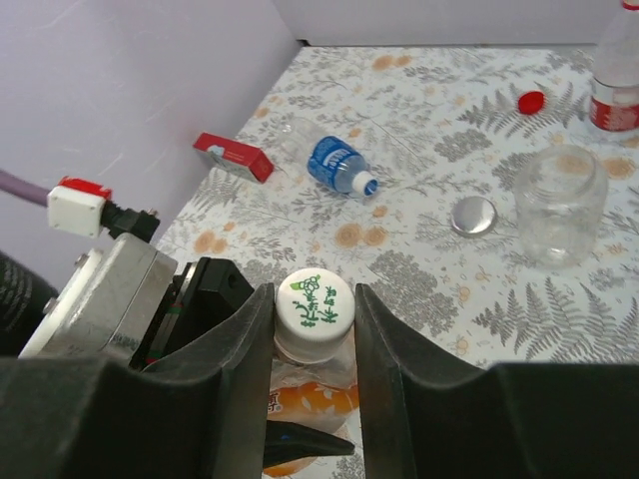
**Point <581, 408> further away than point <100, 104>? (yes/no)**
no

**Point <536, 114> further away than point <40, 252>? (yes/no)**
no

**Point <551, 284> further away than point <225, 164>? (yes/no)**
no

**How far does point <348, 115> lie from the point of view of this shot?**
675 millimeters

**Please give distance of point <581, 408> from point <100, 104>.**
760 millimeters

